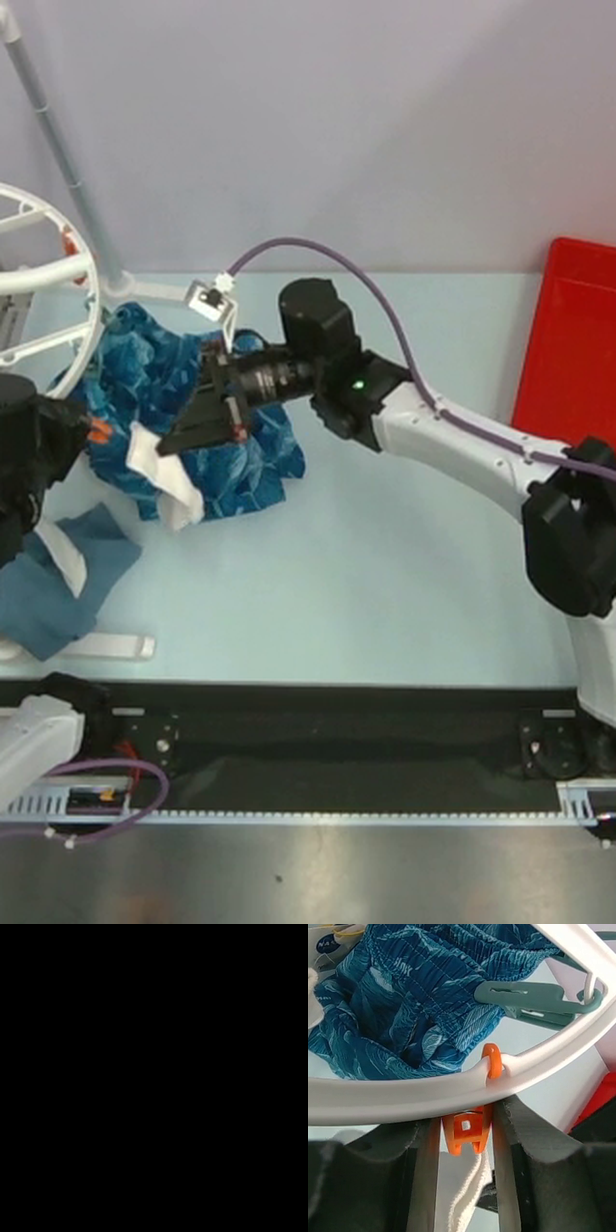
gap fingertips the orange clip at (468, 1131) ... 3.2 centimeters
